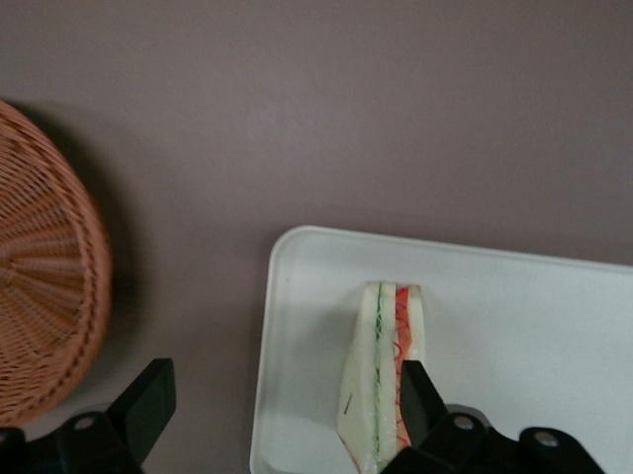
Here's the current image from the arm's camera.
* **distance to pixel (x=304, y=27) minus distance to pixel (x=447, y=435):** 21.2 centimetres
* **dist the sandwich @ (x=381, y=375) to pixel (x=50, y=92):** 36.2 centimetres
* **depth to pixel (x=572, y=345):** 34.3 centimetres
* **the basket @ (x=41, y=307) to pixel (x=198, y=128) dist:** 21.5 centimetres
* **pixel (x=447, y=435) to pixel (x=467, y=334) straight line:** 26.9 centimetres
